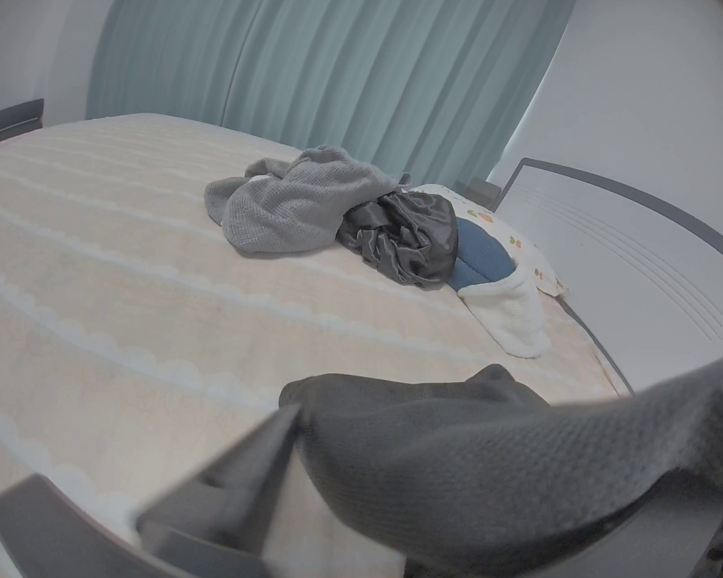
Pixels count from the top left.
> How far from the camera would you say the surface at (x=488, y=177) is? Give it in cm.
131.6 centimetres.
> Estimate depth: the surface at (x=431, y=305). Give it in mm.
275 millimetres.
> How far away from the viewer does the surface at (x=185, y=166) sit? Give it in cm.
32.5 centimetres.
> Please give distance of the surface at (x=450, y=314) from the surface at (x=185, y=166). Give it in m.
0.505 metres.
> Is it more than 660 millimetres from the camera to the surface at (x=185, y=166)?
No.
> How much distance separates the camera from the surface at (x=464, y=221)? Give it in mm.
345 millimetres.
